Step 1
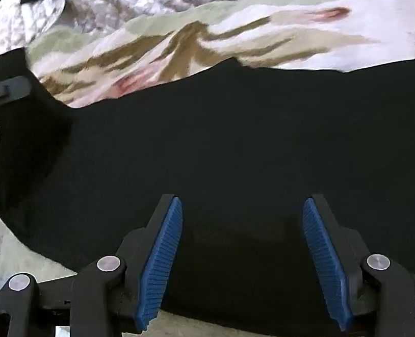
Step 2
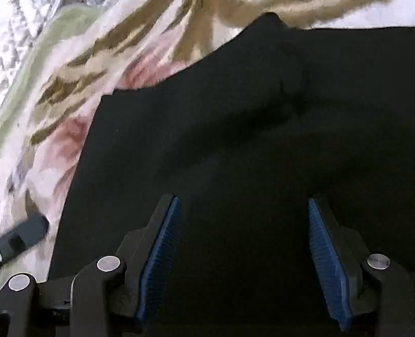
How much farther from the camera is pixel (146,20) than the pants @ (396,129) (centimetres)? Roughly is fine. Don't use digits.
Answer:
twenty-five centimetres
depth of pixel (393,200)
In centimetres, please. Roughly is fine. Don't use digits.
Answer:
ten centimetres
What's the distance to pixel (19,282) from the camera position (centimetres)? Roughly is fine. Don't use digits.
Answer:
seven centimetres
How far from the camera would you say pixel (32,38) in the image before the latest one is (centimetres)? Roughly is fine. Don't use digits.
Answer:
fifty-six centimetres
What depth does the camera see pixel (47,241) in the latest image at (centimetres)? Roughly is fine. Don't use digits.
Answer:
twenty-seven centimetres
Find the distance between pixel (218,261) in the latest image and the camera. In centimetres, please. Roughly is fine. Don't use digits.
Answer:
thirteen centimetres
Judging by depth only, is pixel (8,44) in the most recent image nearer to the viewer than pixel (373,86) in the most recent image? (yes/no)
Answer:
no
